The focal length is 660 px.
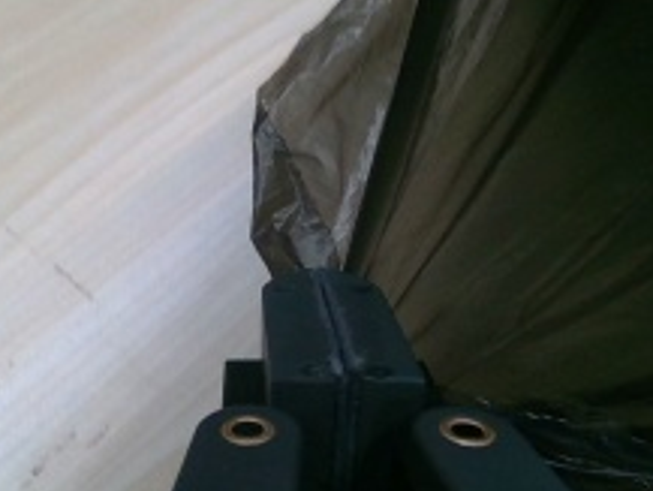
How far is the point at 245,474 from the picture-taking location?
6.4cm

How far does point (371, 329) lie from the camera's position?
0.093 metres

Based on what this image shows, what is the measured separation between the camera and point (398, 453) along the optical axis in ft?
0.259

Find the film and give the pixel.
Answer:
(314,176)

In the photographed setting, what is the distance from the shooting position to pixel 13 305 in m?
0.213

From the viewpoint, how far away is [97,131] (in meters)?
0.258

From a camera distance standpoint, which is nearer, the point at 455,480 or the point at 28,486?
the point at 455,480

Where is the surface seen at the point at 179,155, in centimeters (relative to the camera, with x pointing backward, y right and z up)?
(-25.6, -5.9, 3.6)

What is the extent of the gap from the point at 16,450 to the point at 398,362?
0.501ft

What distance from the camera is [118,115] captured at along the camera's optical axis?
0.263 m

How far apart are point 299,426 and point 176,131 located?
21.0 centimetres

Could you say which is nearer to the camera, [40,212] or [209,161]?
[40,212]

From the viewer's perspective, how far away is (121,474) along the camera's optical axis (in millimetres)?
188

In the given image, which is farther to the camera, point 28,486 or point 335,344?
point 28,486

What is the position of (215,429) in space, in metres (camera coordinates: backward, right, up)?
(-0.071, -0.012, -0.021)

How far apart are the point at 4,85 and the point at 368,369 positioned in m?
0.245

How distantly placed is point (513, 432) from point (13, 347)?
0.180 metres

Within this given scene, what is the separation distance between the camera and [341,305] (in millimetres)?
105
